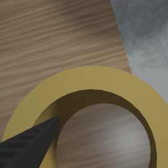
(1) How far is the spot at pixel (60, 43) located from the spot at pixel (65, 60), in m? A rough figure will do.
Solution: Approximately 0.02 metres
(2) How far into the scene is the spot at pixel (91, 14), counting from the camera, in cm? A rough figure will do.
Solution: Approximately 19 centimetres
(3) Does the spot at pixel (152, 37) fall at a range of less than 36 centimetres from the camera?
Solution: Yes
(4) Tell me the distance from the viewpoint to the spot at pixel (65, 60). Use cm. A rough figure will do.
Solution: Approximately 18 centimetres
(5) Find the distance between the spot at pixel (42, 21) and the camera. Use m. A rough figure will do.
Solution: Approximately 0.20 metres
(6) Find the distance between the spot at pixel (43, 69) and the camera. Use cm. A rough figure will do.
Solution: Approximately 19 centimetres
